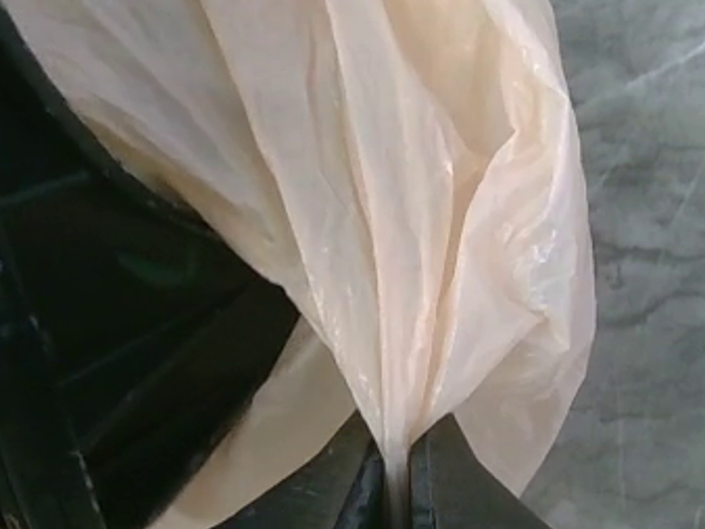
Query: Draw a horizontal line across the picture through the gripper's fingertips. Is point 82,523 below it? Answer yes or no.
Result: Yes.
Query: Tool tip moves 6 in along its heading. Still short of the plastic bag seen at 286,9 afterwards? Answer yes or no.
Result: No.
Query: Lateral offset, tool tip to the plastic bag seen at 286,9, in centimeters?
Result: Left: 2.6 cm.
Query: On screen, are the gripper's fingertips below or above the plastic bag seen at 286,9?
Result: Below.
